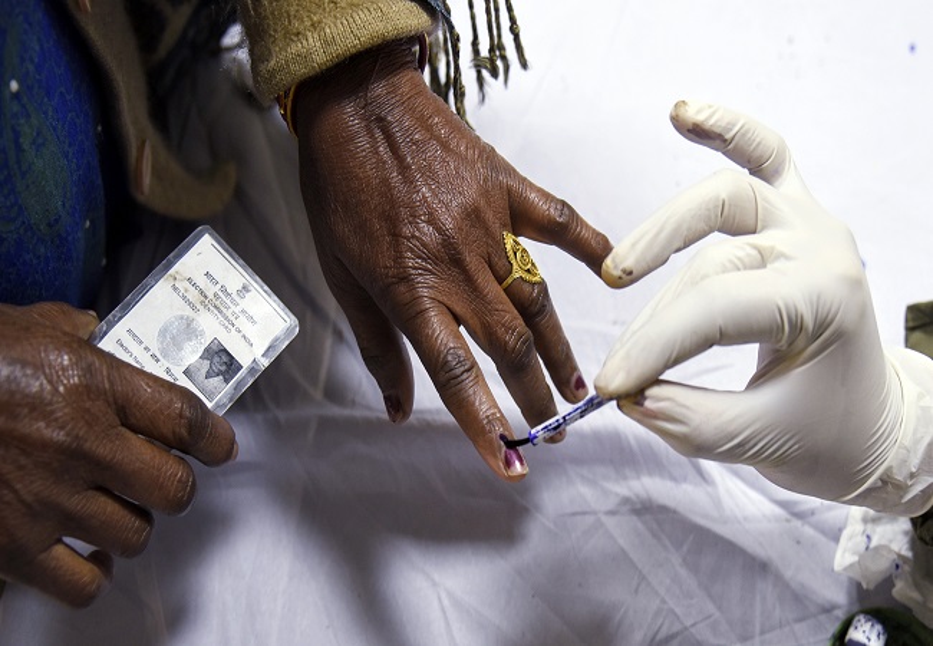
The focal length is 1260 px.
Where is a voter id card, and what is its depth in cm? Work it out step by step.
Position in the image: (200, 322)
Edges: (105, 319), (297, 325)
Size in the image = √((297 - 105)² + (325 - 319)²) = 192 px
Real size ≈ 7.5 cm
Distance = focal length × real size / size in the image = 1260 × 7.5 / 192 = 49.2 cm
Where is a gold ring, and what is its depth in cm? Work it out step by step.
Position in the image: (520, 261)
Edges: (505, 231), (533, 283)
Size in the image = √((533 - 505)² + (283 - 231)²) = 59 px
Real size ≈ 2.2 cm
Distance = focal length × real size / size in the image = 1260 × 2.2 / 59 = 47.0 cm
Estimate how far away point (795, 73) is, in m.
0.63
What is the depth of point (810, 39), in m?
0.64
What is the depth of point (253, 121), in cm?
59.6
